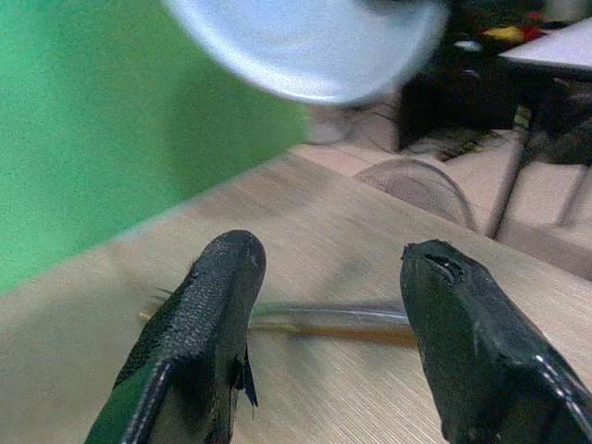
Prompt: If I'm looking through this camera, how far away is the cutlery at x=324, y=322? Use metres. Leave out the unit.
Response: 0.259

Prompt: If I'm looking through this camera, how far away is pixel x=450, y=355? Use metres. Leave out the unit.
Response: 0.073

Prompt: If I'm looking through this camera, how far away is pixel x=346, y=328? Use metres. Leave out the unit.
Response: 0.252

